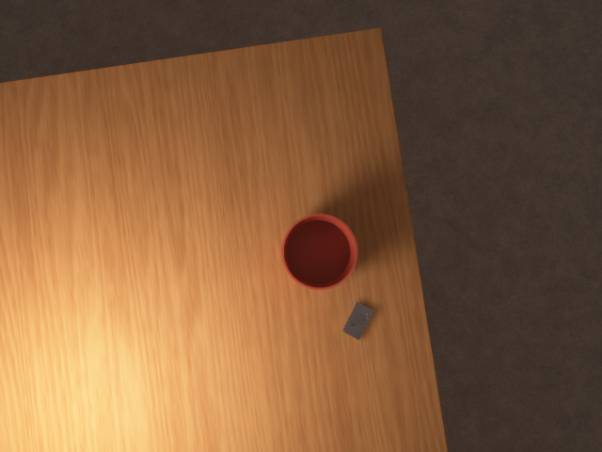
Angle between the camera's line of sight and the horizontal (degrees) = 87
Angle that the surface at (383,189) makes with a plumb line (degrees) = 90
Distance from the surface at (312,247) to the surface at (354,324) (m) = 0.174
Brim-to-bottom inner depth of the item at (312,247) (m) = 0.096
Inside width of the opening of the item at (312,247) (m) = 0.131
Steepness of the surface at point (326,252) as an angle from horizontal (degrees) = 0
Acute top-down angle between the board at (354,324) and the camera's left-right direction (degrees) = 62
